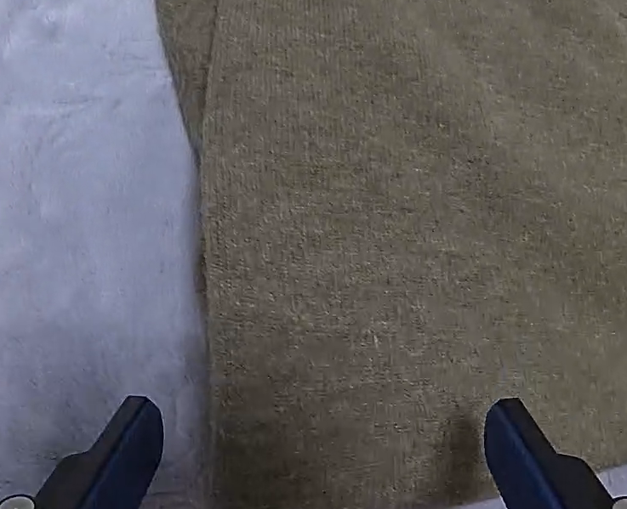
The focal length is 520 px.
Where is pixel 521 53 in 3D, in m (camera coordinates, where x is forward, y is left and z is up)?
(0.184, -0.081, 0.079)

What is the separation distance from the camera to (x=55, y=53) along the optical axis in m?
0.15

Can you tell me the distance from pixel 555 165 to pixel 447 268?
0.06m

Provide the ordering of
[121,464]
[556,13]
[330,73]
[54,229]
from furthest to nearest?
[556,13] → [330,73] → [54,229] → [121,464]

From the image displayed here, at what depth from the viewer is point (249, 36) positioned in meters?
0.16

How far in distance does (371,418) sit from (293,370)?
26 mm

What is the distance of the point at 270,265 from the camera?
14.6 centimetres

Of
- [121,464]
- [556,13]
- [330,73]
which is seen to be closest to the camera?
[121,464]

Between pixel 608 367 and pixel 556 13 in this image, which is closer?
pixel 608 367

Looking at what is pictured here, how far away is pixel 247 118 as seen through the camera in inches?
5.96

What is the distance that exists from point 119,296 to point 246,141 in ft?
0.19

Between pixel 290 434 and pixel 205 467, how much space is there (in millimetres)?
26

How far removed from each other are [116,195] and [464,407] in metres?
0.12

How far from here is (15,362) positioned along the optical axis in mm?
127

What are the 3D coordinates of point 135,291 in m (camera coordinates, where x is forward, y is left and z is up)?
(0.141, 0.050, -0.010)

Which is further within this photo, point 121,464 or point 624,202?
point 624,202

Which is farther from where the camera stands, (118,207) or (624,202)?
(624,202)

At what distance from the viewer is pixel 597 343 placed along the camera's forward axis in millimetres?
164

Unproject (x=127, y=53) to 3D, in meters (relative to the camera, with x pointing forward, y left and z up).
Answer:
(0.156, 0.061, 0.066)

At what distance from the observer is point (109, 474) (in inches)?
3.26

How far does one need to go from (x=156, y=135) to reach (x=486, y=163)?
106 millimetres

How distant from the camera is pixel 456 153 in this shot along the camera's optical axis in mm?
164

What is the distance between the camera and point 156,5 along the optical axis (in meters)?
0.16
